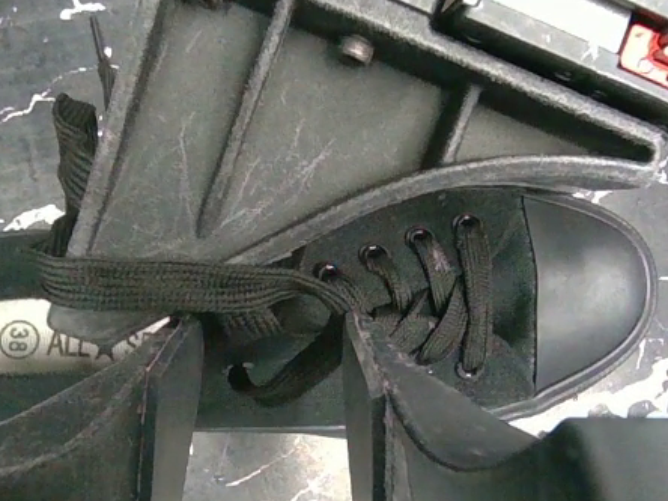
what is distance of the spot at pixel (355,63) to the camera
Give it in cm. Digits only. 12.4
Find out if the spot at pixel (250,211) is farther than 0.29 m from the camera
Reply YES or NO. NO.
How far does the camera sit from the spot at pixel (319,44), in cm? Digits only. 12.2
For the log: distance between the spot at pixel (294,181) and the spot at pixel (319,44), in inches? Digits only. 1.0
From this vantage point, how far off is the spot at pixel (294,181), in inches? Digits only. 5.0
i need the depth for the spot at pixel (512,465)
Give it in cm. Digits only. 4.3
